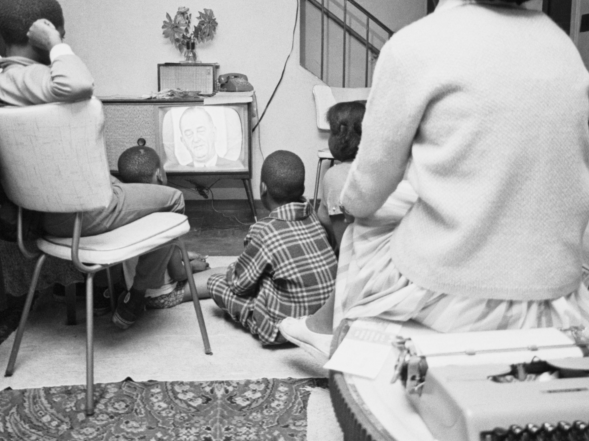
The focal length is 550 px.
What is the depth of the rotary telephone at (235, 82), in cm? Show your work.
Opposite edges: (218, 84), (252, 85)
True size across the view ≈ 25.6 cm
Apparent size = √((252 - 218)² + (85 - 84)²) = 34 px
Depth = focal length × true size / apparent size = 550 × 25.6 / 34 = 414.1 cm
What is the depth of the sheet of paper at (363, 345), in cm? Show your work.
Opposite edges: (333, 338), (397, 354)
True size across the view ≈ 9.9 cm
Apparent size = √((397 - 333)² + (354 - 338)²) = 66 px
Depth = focal length × true size / apparent size = 550 × 9.9 / 66 = 82.5 cm
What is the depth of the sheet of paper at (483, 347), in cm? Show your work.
Opposite edges: (412, 352), (577, 344)
True size across the view ≈ 22.0 cm
Apparent size = √((577 - 412)² + (352 - 344)²) = 165 px
Depth = focal length × true size / apparent size = 550 × 22.0 / 165 = 73.3 cm
